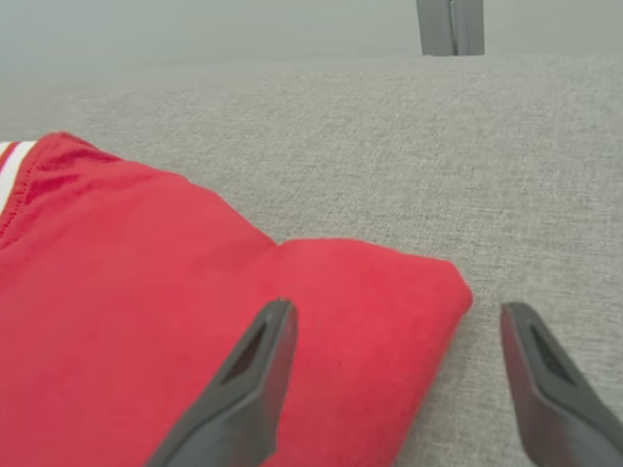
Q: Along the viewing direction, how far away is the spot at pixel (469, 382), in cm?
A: 13.8 cm from the camera.
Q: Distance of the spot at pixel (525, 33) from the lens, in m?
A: The depth is 0.562 m.
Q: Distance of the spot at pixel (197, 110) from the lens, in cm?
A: Looks like 33.0 cm.
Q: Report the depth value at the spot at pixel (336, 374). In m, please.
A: Around 0.126 m.
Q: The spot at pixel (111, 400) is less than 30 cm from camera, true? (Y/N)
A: Y
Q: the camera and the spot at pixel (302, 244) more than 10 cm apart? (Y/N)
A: Y
